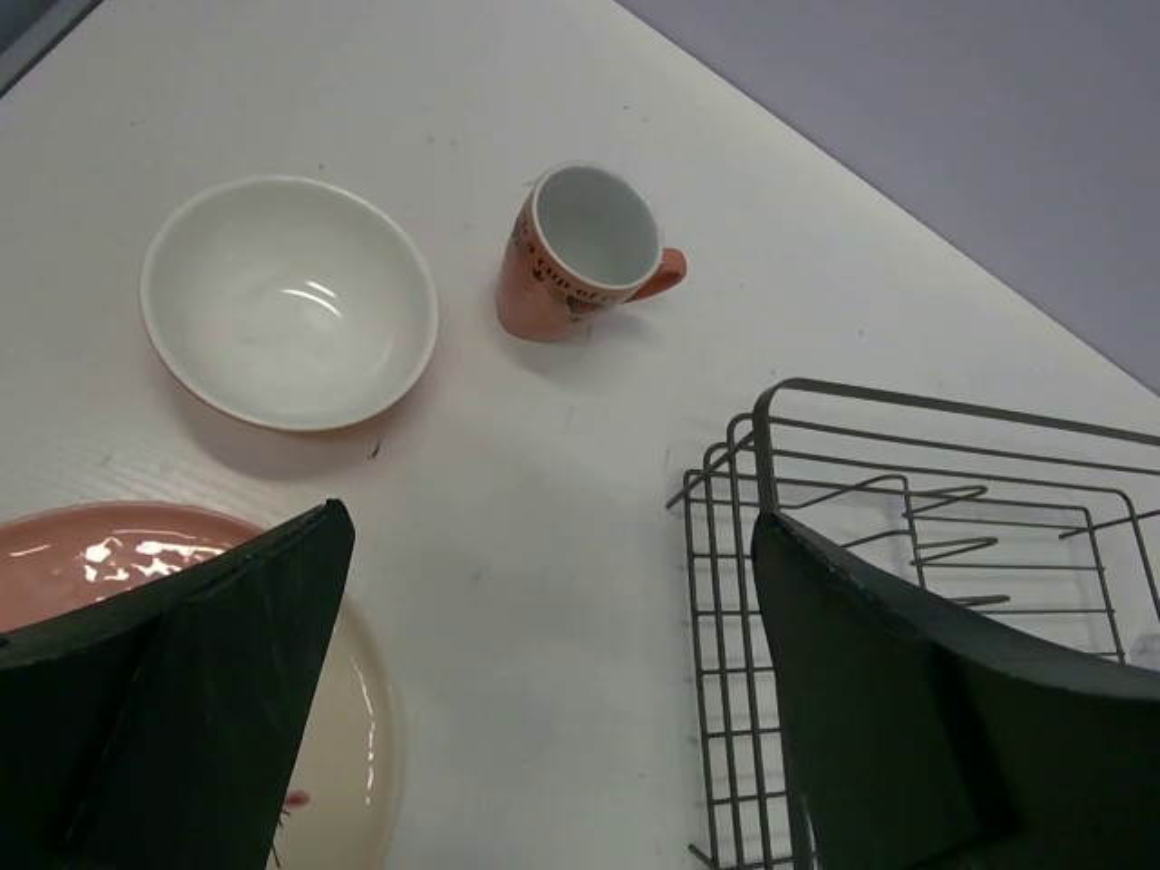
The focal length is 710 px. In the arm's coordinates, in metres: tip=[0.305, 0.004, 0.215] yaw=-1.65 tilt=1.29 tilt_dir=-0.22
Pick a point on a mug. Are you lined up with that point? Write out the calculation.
Mug: at (586, 252)
Where the gripper would land if lowered vertically: (374, 623)
Gap right in the picture: about 0.073 m
Gap up in the picture: about 0.181 m
Picture right, in the arm's axes = (cos(yaw), sin(yaw)) = (cos(-1.65), sin(-1.65)) = (-0.079, -0.997)
Picture up, in the arm's axes = (-sin(yaw), cos(yaw)) = (0.997, -0.079)
Move = gap right * picture right + gap up * picture up = 0.073 * (-0.079, -0.997) + 0.181 * (0.997, -0.079) = (0.175, -0.087) m
Goal = tip + move = (0.305, 0.004) + (0.175, -0.087) = (0.480, -0.083) m
Length of the move = sqrt(0.175^2 + (-0.087)^2) = 0.195 m
Lined up (within 0.02 m)? 0.195 >= 0.02, so no
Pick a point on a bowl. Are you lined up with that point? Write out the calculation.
Bowl: at (292, 309)
Where the gripper would land if lowered vertically: (374, 623)
Gap right in the picture: about -0.056 m
Gap up in the picture: about 0.141 m
Picture right, in the arm's axes = (cos(yaw), sin(yaw)) = (cos(-1.65), sin(-1.65)) = (-0.079, -0.997)
Picture up, in the arm's axes = (-sin(yaw), cos(yaw)) = (0.997, -0.079)
Move = gap right * picture right + gap up * picture up = -0.056 * (-0.079, -0.997) + 0.141 * (0.997, -0.079) = (0.145, 0.045) m
Goal = tip + move = (0.305, 0.004) + (0.145, 0.045) = (0.450, 0.049) m
Length of the move = sqrt(0.145^2 + 0.045^2) = 0.152 m
Lined up (within 0.02 m)? 0.152 >= 0.02, so no
